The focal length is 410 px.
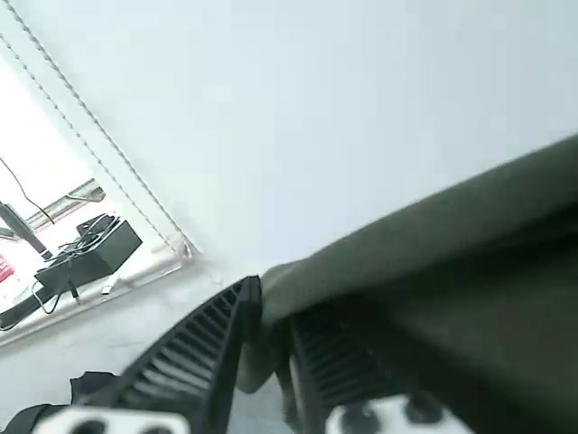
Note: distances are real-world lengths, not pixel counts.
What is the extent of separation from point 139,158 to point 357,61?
30.9 centimetres

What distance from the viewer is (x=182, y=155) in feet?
1.784

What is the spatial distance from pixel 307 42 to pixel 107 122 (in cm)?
28.0

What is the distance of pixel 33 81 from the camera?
1.649ft

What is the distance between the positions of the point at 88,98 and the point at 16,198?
53.0cm

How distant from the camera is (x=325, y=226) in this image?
554 mm

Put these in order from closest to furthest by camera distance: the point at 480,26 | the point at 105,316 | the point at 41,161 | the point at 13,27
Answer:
1. the point at 480,26
2. the point at 13,27
3. the point at 105,316
4. the point at 41,161

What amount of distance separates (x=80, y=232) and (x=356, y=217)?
1.630 feet

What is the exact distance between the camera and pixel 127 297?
0.655 m

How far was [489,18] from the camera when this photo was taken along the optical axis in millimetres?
433

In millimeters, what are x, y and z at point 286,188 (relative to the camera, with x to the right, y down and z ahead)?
(-1, -39, 542)

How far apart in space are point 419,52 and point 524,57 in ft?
0.361

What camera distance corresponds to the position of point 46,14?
0.487 meters

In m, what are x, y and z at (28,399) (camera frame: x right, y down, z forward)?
(-0.522, 0.364, 0.818)

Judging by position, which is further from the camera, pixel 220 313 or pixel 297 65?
pixel 297 65

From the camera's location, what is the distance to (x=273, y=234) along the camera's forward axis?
57.5cm

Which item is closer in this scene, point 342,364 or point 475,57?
point 342,364

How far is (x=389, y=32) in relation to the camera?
0.454m

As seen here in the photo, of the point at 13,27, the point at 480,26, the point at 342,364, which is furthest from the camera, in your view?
the point at 13,27

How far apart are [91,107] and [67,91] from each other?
0.032 m

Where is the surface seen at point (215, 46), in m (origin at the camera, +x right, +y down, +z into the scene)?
(-0.084, -0.200, 0.479)

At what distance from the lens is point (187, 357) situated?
0.094 meters
